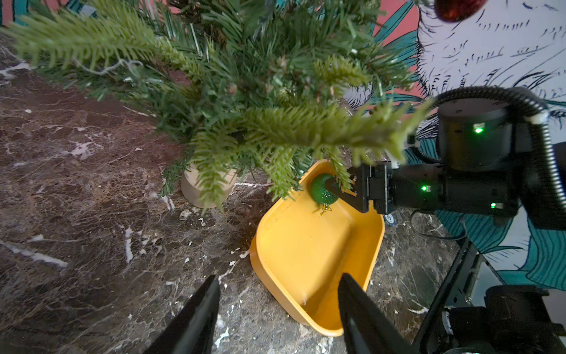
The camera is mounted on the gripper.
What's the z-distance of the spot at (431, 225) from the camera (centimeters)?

about 53.1 centimeters

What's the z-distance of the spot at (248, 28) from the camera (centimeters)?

about 10.7 centimeters

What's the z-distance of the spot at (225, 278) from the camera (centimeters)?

about 26.5 centimeters

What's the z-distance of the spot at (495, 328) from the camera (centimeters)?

about 29.5 centimeters

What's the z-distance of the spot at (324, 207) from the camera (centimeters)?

about 38.1 centimeters

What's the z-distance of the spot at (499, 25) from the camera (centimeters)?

about 45.2 centimeters

